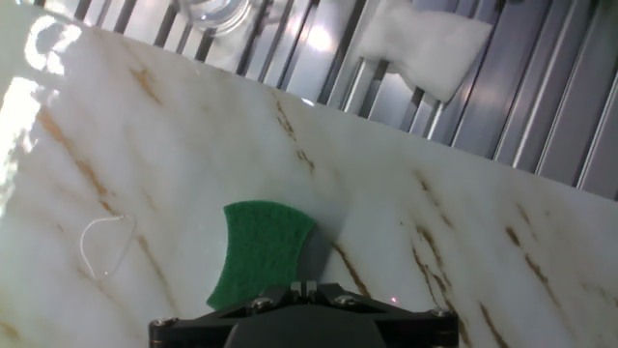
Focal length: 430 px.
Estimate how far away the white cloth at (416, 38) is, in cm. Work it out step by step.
Actual size: about 9.2 cm
Edge pixels: (373, 17), (469, 65)
Apparent size = sqrt((469 - 373)^2 + (65 - 17)^2) = 107 px
Distance = focal length * actual size / apparent size = 430 * 9.2 / 107 = 37.0 cm
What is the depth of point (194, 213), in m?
0.396
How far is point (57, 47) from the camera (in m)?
0.404
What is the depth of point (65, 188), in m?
0.400
